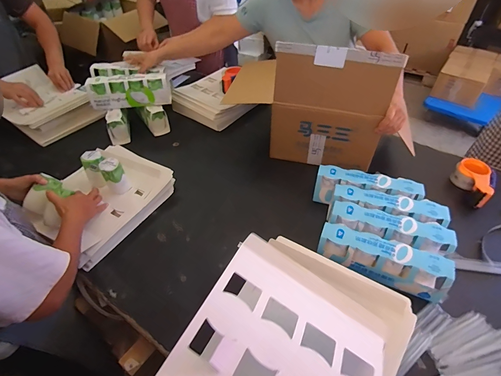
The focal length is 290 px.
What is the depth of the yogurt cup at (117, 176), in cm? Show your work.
Endpoints: (106, 158), (123, 194)
True size: about 11.3 cm
Size in the image = sqrt((123 - 106)^2 + (194 - 158)^2) = 40 px
Distance = focal length * true size / size in the image = 290 * 11.3 / 40 = 81.9 cm
